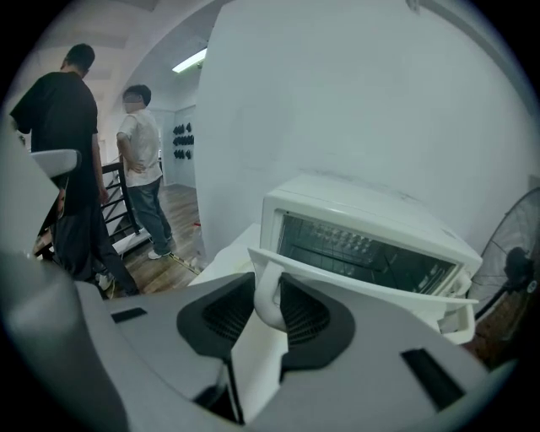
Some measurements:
What distance is there between the point at column 288, row 215 and the white door handle at pixel column 267, row 291, in centimeters? Reply in plain English. Somewhere around 10.3 cm.
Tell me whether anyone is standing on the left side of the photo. Yes, two people are standing on the left.
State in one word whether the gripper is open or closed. Closed
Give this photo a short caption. Robot gripper at a white countertop oven
From where this photo was taken, how far away is the point at column 257, row 213, in centimeters? Reply in plain English. 59.7 cm from the camera.
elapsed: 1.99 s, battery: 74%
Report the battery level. The battery level is 74%.
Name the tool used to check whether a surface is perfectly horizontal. A spirit level is used to check whether a surface is horizontal.
What's the z-distance of the white door handle at pixel column 267, row 291 from the camera, in centimeters? Reply in plain English. Around 9.9 cm.
What's the distance to the point at column 191, row 175 from the camera position, in centimeters? Reply in plain English. The depth is 338.7 cm.
